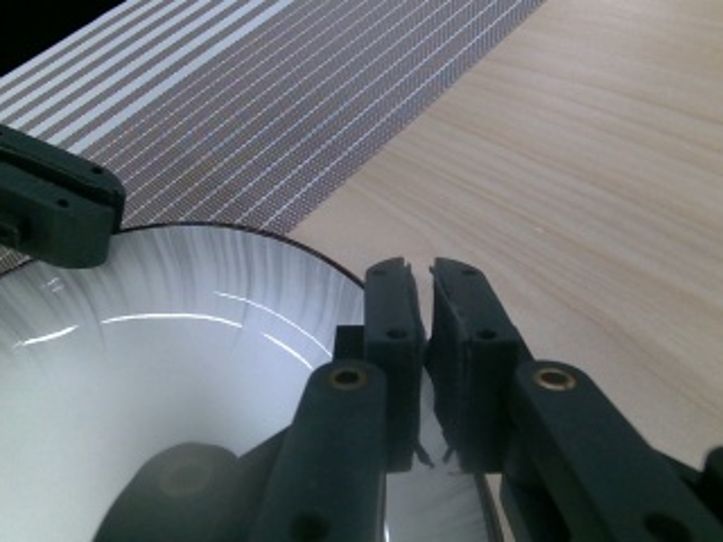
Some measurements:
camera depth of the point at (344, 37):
0.29 meters
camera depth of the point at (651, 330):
0.15 meters
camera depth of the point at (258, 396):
0.15 meters
